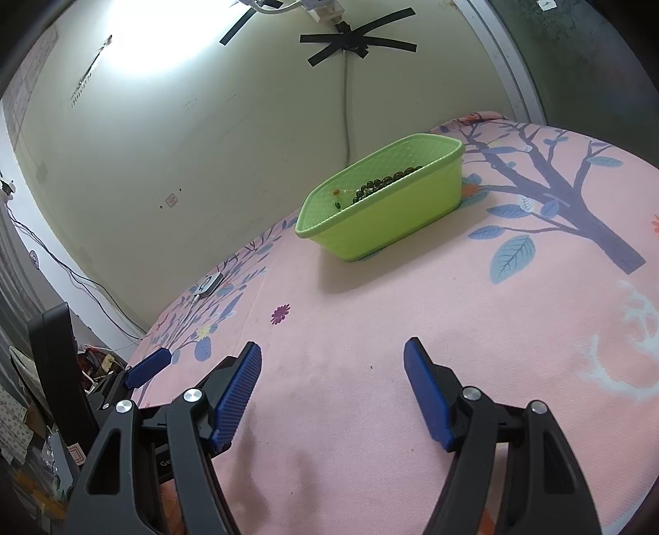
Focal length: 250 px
From the camera's viewpoint, the closer of the lime green plastic basket at (396, 218) and the spot at pixel (250, 83) is the lime green plastic basket at (396, 218).
Looking through the camera, the spot at pixel (541, 265) is about 4.5 inches away.
The camera is separated from the spot at pixel (148, 334) by 25.4 inches.
